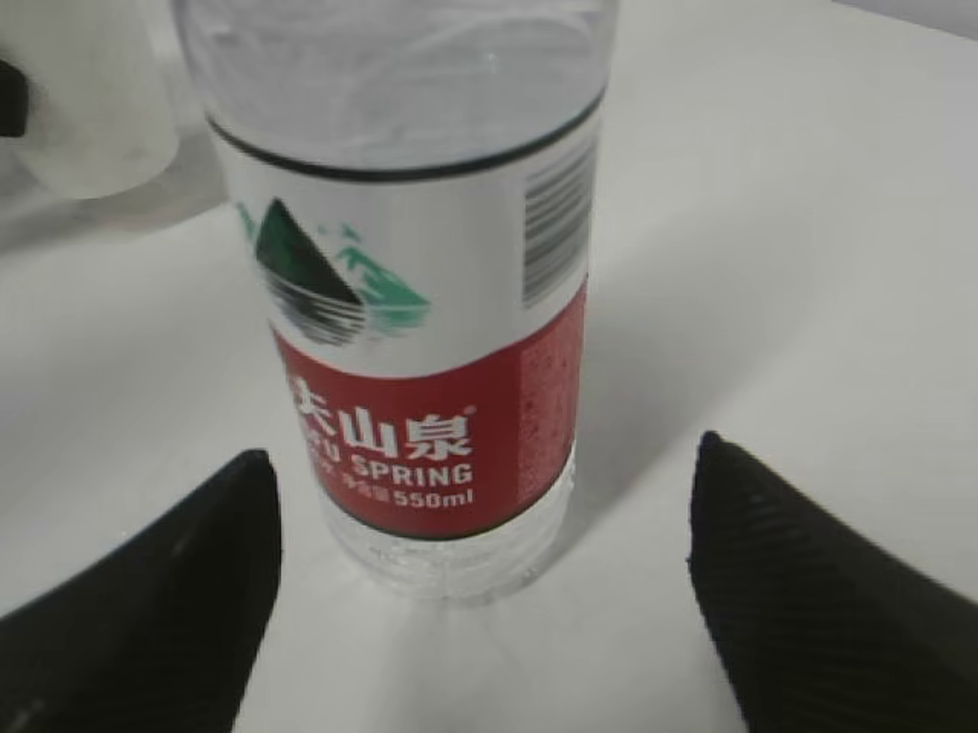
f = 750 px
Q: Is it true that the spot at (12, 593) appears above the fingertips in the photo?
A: no
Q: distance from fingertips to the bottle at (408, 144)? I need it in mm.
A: about 57 mm
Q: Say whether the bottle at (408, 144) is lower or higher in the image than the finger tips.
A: higher
